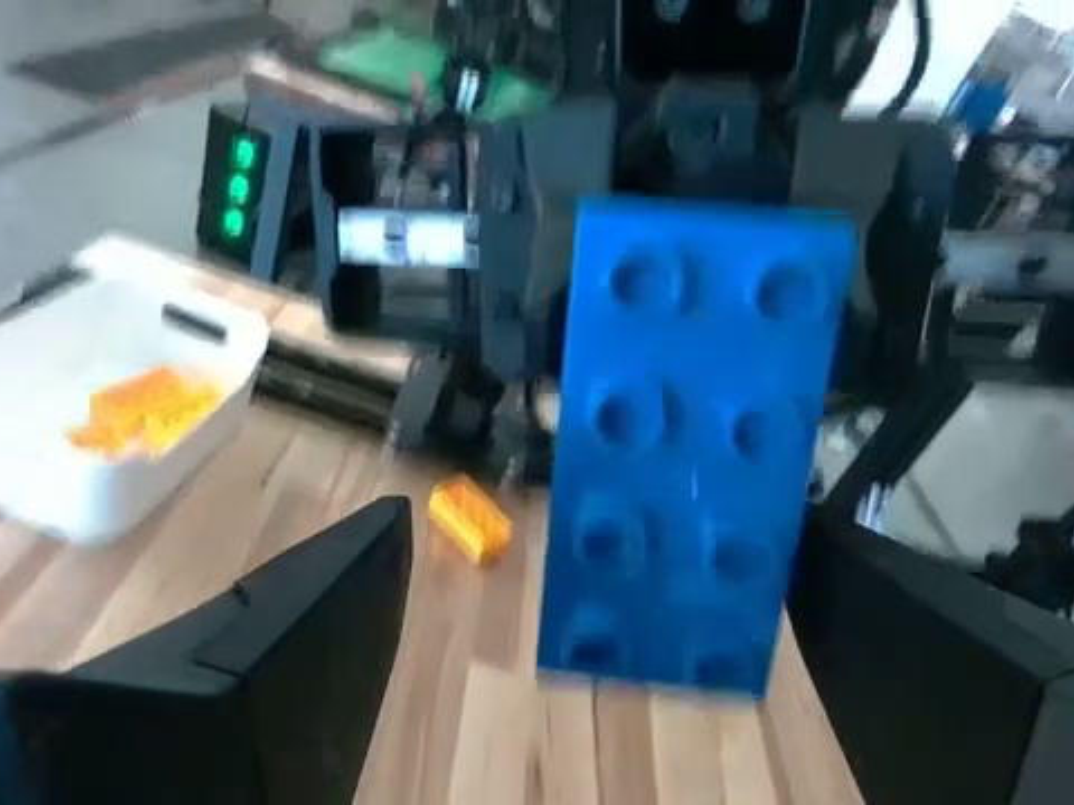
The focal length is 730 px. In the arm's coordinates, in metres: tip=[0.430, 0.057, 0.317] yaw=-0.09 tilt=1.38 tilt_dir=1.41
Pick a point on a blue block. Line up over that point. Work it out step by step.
Blue block: pixel (643, 493)
Where the gripper would land: below the image
Offset right in the image ≈ -0.007 m
Offset up in the image ≈ -0.020 m, after correcting for the viewing angle (in raw pixels, the point is above the landing spot)
Image right, in the arm's axes = (cos(yaw), sin(yaw)) = (cos(-0.09), sin(-0.09)) = (0.996, -0.090)
Image up, in the arm's axes = (-sin(yaw), cos(yaw)) = (0.090, 0.996)
Move = offset right · image right + offset up · image up = -0.007 · (0.996, -0.090) + (-0.020) · (0.090, 0.996) = (-0.009, -0.019) m
Goal = tip + move = (0.430, 0.057) + (-0.009, -0.019) = (0.421, 0.038) m
Length of the move = √((-0.009)² + (-0.019)²) = 0.021 m
Lined up to begin with (within 0.02 m)? 0.021 ≥ 0.02, so no
